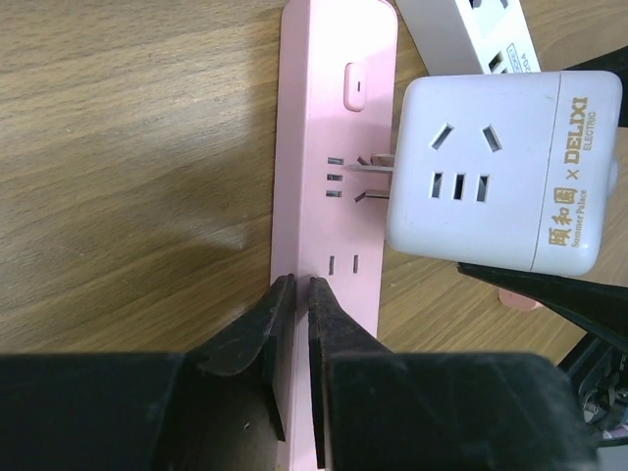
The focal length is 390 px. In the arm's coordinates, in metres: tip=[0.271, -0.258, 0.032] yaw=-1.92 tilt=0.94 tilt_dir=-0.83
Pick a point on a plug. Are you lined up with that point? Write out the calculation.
Plug: at (506, 171)
Going straight down, the gripper lands at: (301, 282)
Error right in the picture ≈ 0.026 m
Error up in the picture ≈ 0.038 m
Picture right, in the arm's axes = (cos(yaw), sin(yaw)) = (cos(-1.92), sin(-1.92)) = (-0.342, -0.940)
Picture up, in the arm's axes = (-sin(yaw), cos(yaw)) = (0.940, -0.342)
Move = error right * picture right + error up * picture up = 0.026 * (-0.342, -0.940) + 0.038 * (0.940, -0.342) = (0.027, -0.037) m
Target = tip + move = (0.271, -0.258) + (0.027, -0.037) = (0.298, -0.295) m
Length of the move = sqrt(0.027^2 + (-0.037)^2) = 0.046 m
Lined up (within 0.02 m)? 0.046 >= 0.02, so no
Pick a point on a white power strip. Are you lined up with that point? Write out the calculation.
White power strip: at (463, 36)
Going straight down, the gripper lands at: (301, 282)
Error right in the picture ≈ 0.088 m
Error up in the picture ≈ 0.110 m
Picture right, in the arm's axes = (cos(yaw), sin(yaw)) = (cos(-1.92), sin(-1.92)) = (-0.342, -0.940)
Picture up, in the arm's axes = (-sin(yaw), cos(yaw)) = (0.940, -0.342)
Move = error right * picture right + error up * picture up = 0.088 * (-0.342, -0.940) + 0.110 * (0.940, -0.342) = (0.073, -0.120) m
Target = tip + move = (0.271, -0.258) + (0.073, -0.120) = (0.344, -0.378) m
Length of the move = sqrt(0.073^2 + (-0.120)^2) = 0.140 m
Lined up (within 0.02 m)? 0.140 >= 0.02, so no
